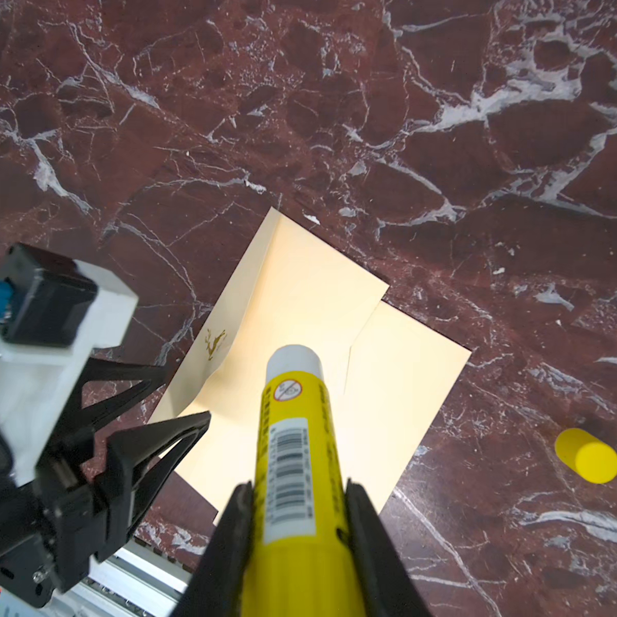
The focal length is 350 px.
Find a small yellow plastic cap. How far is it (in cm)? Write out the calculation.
Position in the image: (587, 455)
Edge pixels: (576, 472), (598, 439)
Size in pixels = √((598 - 576)² + (472 - 439)²) = 40 px
Real size ≈ 2.5 cm
Distance from the camera = focal length · real size / size in pixels = 350 · 2.5 / 40 = 21.9 cm
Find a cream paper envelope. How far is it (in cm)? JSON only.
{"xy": [292, 300], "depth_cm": 27.9}
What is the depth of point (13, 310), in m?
0.13
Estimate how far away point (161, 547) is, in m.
0.30
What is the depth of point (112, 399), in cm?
24.8
